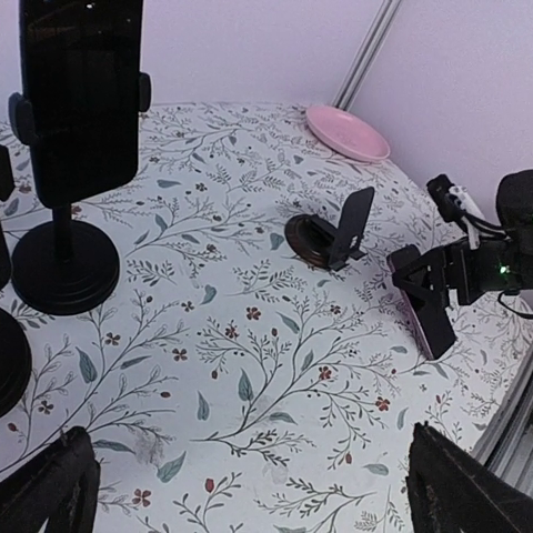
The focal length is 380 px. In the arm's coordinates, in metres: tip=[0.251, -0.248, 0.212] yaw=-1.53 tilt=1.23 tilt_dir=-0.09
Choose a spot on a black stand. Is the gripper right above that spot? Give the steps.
Black stand: pixel (66, 260)
Where the gripper would land: (158, 511)
Offset right in the picture ≈ -0.121 m
Offset up in the picture ≈ 0.202 m
Picture right, in the arm's axes = (cos(yaw), sin(yaw)) = (cos(-1.53), sin(-1.53)) = (0.041, -0.999)
Picture up, in the arm's axes = (-sin(yaw), cos(yaw)) = (0.999, 0.041)
Move = offset right × picture right + offset up × picture up = -0.121 × (0.041, -0.999) + 0.202 × (0.999, 0.041) = (0.197, 0.129) m
Goal = tip + move = (0.251, -0.248) + (0.197, 0.129) = (0.448, -0.119) m
Length of the move = √(0.197² + 0.129²) = 0.235 m
Lined up (within 0.02 m)? 0.235 ≥ 0.02, so no
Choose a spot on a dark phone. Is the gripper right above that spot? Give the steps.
Dark phone: pixel (82, 43)
Where the gripper would land: (158, 511)
Offset right in the picture ≈ -0.105 m
Offset up in the picture ≈ 0.168 m
Picture right, in the arm's axes = (cos(yaw), sin(yaw)) = (cos(-1.53), sin(-1.53)) = (0.041, -0.999)
Picture up, in the arm's axes = (-sin(yaw), cos(yaw)) = (0.999, 0.041)
Move = offset right × picture right + offset up × picture up = -0.105 × (0.041, -0.999) + 0.168 × (0.999, 0.041) = (0.164, 0.112) m
Goal = tip + move = (0.251, -0.248) + (0.164, 0.112) = (0.415, -0.136) m
Length of the move = √(0.164² + 0.112²) = 0.199 m
Lined up (within 0.02 m)? 0.199 ≥ 0.02, so no
